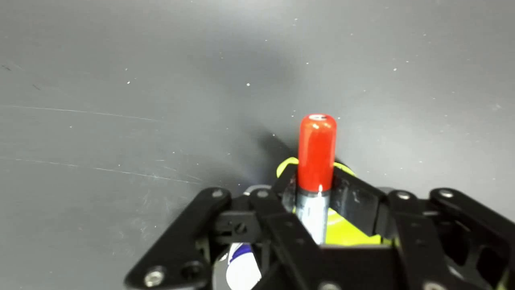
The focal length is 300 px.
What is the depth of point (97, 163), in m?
0.34
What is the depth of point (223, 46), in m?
0.29
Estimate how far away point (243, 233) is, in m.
0.10
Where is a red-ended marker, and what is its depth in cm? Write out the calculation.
Location: (317, 139)
Opposite edges: (297, 177), (331, 179)
Span in pixels = sqrt((331 - 297)**2 + (179 - 177)**2) = 34 px
Real span ~ 1.7 cm
Distance = focal length * real span / span in pixels = 300 * 1.7 / 34 = 15.0 cm
